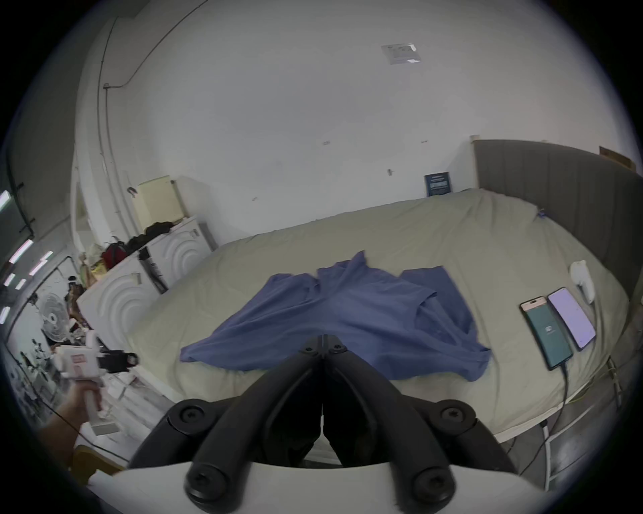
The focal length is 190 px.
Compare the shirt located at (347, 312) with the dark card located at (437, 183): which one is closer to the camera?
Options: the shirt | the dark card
the shirt
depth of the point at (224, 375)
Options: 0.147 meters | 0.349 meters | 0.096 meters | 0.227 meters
0.349 meters
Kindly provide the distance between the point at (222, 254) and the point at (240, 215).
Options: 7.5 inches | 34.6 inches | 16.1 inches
16.1 inches
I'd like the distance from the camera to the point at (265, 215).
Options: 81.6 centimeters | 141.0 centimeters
141.0 centimeters
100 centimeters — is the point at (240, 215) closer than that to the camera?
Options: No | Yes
No
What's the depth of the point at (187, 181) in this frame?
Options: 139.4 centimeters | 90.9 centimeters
139.4 centimeters
